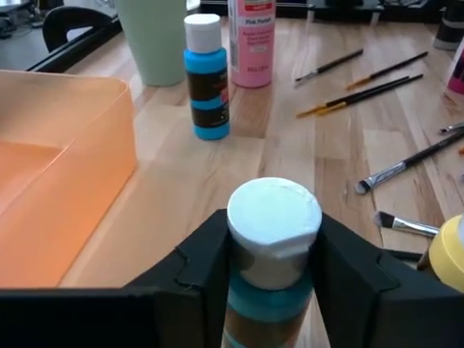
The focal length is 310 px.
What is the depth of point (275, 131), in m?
0.292
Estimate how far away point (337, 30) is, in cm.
50.9
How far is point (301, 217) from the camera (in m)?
0.089
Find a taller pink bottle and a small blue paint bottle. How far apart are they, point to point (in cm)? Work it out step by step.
Taller pink bottle: pixel (244, 77), depth ≈ 35.1 cm
Small blue paint bottle: pixel (205, 56), depth ≈ 23.9 cm
Offset in the image plane ≈ 3.6 cm
Depth offset = 35.1 − 23.9 = 11.2 cm
Distance = √(offset in the image plane² + depth offset²) = √(3.6² + 11.2²) = 11.8 cm
